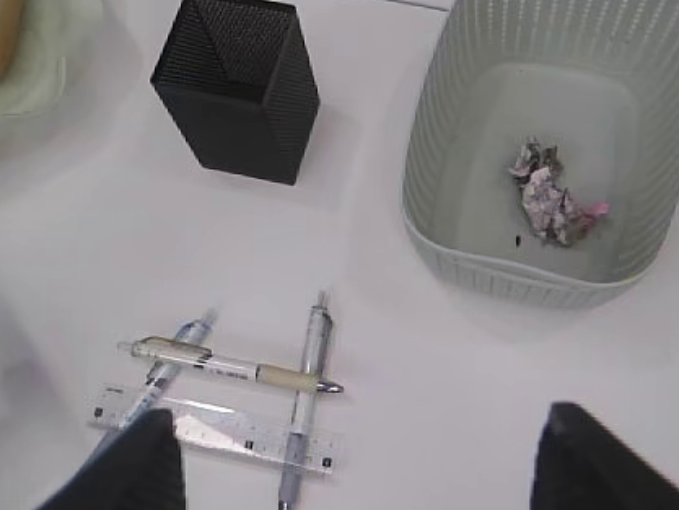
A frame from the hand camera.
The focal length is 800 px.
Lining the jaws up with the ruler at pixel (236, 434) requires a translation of 6.8 cm to the left and 23.4 cm down.
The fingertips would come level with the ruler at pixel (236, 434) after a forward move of 31.5 cm.
